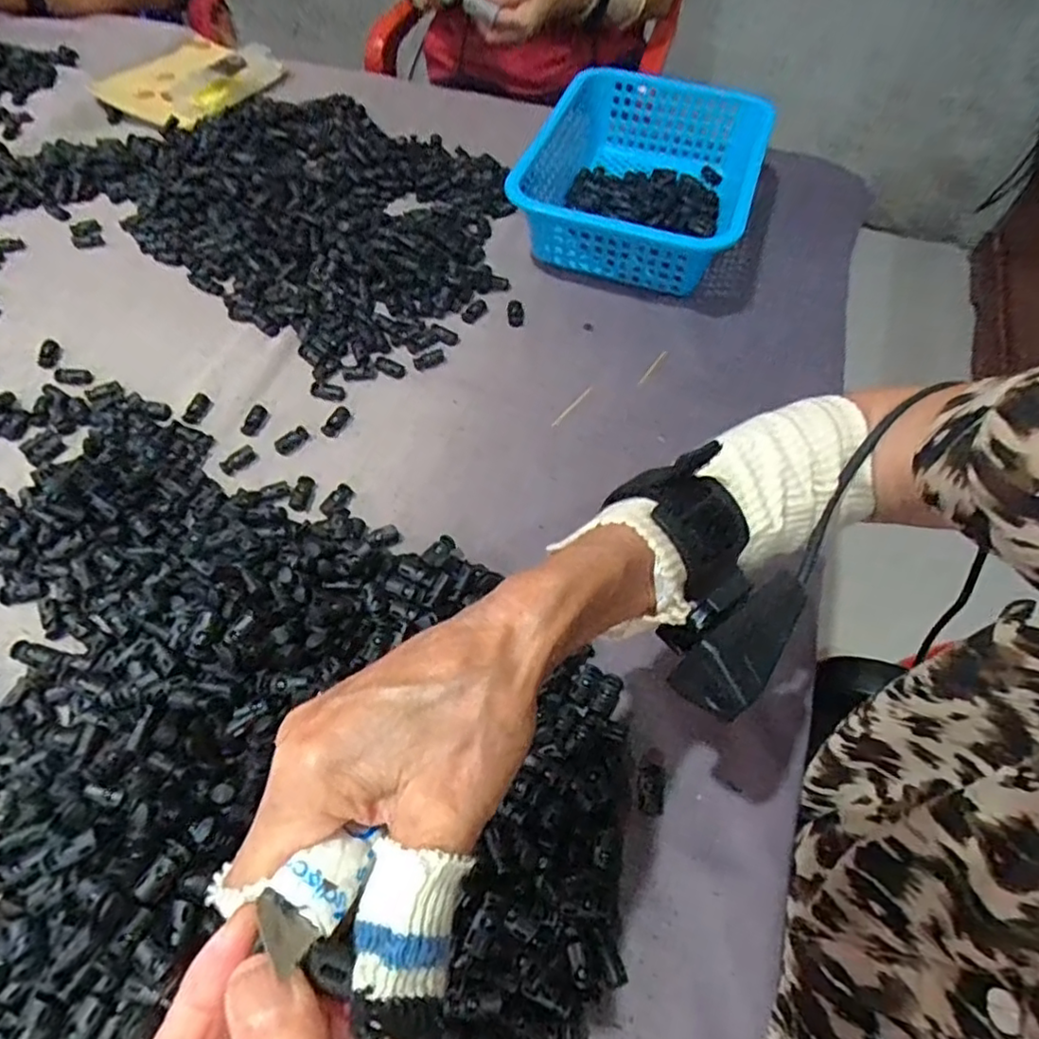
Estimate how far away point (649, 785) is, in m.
0.378
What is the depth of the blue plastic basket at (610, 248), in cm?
65.9
